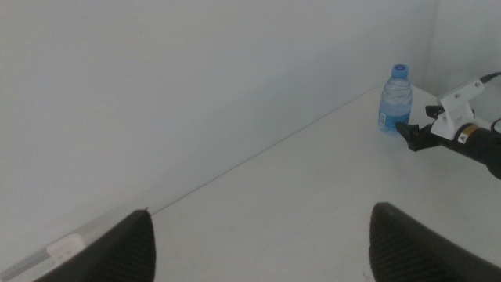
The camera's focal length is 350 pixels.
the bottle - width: 6cm
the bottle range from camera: 75cm
